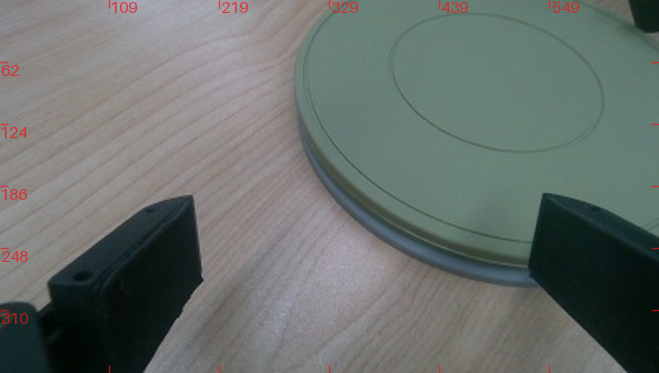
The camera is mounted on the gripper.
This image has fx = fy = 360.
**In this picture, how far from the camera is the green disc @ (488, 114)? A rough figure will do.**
approximately 5 in

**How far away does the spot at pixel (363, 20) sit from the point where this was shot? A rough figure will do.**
approximately 6 in

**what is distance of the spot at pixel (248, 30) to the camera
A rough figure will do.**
approximately 7 in

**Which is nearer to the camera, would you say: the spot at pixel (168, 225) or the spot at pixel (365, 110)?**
the spot at pixel (168, 225)

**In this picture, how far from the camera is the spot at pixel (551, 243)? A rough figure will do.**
approximately 3 in

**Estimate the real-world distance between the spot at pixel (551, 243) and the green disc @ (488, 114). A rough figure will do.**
approximately 3 in

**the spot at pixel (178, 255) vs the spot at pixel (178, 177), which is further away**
the spot at pixel (178, 177)

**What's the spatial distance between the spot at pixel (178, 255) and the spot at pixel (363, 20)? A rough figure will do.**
approximately 5 in

